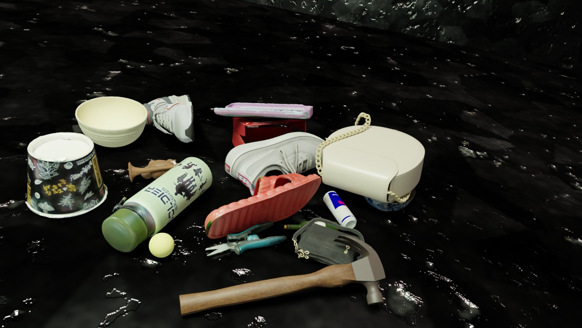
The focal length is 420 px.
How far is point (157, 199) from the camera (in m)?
0.71
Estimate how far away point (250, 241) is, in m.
0.74
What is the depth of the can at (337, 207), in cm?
85.3
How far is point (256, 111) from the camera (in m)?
0.97
